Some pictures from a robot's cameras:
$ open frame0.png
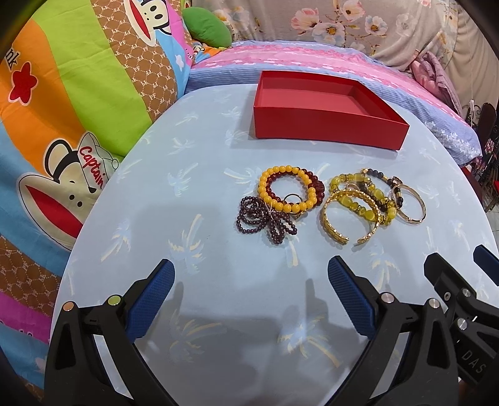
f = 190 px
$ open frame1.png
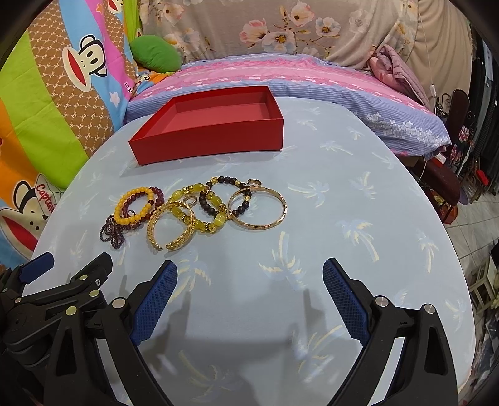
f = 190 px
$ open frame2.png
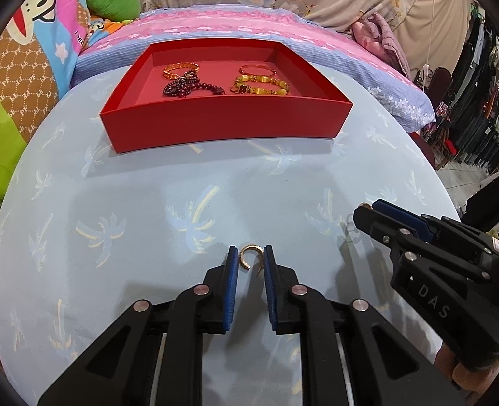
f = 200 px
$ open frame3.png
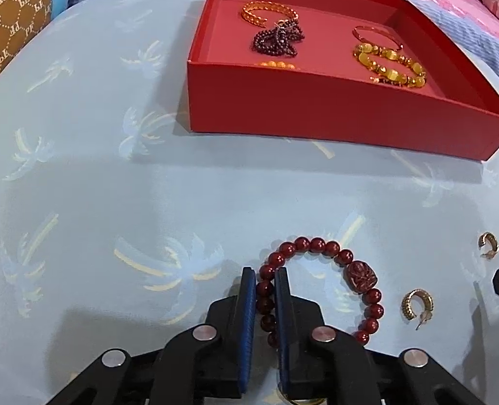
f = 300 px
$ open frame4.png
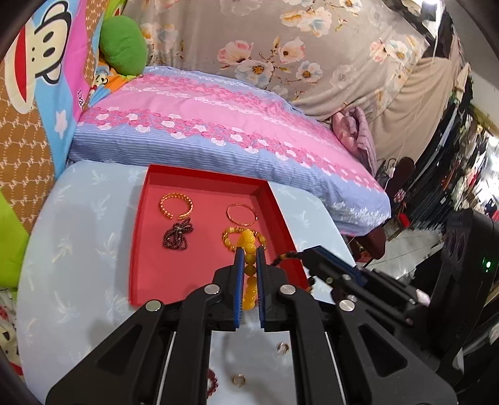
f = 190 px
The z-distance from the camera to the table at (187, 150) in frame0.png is 0.256 m.
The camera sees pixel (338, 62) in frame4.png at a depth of 0.869 m.
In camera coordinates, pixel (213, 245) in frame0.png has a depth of 0.164 m.
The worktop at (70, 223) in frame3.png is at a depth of 0.133 m.
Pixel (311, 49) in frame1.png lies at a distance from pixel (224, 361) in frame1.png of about 1.463 m.
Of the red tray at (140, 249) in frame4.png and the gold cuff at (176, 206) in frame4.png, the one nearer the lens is the red tray.
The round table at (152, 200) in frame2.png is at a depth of 0.143 m.
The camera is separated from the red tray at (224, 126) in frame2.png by 0.168 m.
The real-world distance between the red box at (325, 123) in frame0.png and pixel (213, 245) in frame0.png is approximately 0.207 m.
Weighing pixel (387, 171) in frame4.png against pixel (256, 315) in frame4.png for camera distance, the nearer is pixel (256, 315) in frame4.png.
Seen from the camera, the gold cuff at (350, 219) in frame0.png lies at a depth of 0.172 m.
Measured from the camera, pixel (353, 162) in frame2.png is 0.196 m away.
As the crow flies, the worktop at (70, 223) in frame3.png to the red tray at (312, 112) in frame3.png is 0.143 m.
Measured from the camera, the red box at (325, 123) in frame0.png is 0.230 m away.
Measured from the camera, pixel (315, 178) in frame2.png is 0.175 m away.
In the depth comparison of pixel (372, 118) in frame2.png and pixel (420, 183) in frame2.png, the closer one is pixel (420, 183) in frame2.png.
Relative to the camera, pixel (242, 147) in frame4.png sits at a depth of 0.495 m.
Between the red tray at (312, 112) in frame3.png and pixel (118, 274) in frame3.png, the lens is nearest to pixel (118, 274) in frame3.png.
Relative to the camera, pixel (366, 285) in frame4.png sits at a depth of 0.134 m.
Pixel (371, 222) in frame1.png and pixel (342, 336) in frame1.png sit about 0.125 m from each other.
